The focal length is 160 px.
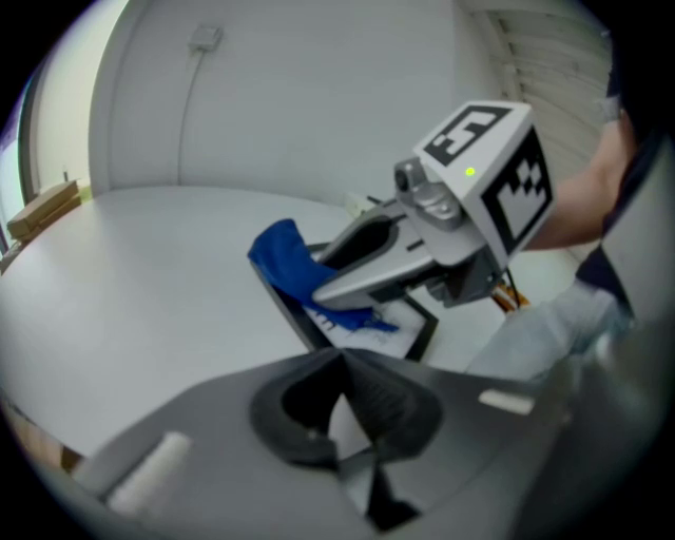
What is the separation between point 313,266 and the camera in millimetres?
140

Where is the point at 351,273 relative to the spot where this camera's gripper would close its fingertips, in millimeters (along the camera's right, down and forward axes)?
(2, -51, 6)

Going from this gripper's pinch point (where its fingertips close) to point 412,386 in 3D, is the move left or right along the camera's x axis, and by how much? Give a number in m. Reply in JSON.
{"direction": "right", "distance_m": 0.021}

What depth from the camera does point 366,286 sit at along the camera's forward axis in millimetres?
106

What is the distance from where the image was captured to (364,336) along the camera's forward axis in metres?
0.140

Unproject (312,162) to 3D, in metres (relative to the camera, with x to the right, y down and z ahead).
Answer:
(-0.096, -0.400, 0.523)

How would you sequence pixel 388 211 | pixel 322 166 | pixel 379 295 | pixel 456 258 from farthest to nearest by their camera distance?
pixel 322 166 > pixel 388 211 > pixel 379 295 > pixel 456 258

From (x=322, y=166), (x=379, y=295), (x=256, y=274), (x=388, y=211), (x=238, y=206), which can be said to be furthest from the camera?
(x=322, y=166)

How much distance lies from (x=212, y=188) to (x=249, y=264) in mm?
418

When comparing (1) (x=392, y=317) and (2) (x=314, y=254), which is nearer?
(1) (x=392, y=317)

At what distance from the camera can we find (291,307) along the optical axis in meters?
0.134

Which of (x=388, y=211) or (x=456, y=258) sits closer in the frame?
(x=456, y=258)

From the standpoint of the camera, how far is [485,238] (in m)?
0.062

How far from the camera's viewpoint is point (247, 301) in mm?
137

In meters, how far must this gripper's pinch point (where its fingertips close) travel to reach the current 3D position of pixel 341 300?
0.033

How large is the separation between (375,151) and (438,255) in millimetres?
722

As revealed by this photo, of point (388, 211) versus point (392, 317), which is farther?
point (392, 317)

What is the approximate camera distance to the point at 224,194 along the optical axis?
35.3 centimetres

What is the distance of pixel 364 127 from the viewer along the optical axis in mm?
506

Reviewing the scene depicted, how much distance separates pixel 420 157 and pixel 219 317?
0.658 feet

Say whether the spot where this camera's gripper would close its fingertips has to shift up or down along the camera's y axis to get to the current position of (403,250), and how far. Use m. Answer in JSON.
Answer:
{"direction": "up", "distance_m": 0.066}

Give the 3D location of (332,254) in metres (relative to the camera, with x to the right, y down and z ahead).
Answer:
(-0.005, -0.015, 0.151)

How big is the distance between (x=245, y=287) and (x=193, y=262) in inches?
3.12

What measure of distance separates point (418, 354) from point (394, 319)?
0.046 meters

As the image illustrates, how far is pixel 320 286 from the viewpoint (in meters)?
0.134

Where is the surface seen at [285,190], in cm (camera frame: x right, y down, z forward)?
(-19.8, -29.9, 54.1)

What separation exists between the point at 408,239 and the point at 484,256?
4.8 cm
